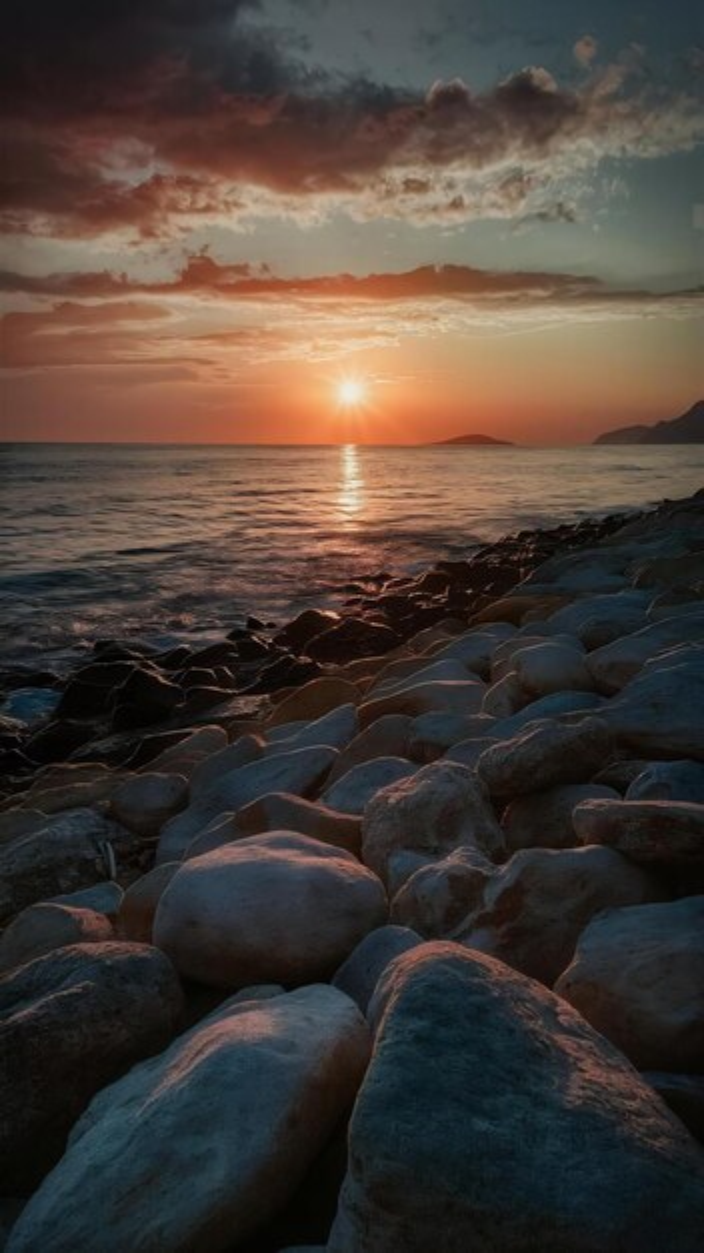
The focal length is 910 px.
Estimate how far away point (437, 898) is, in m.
2.695
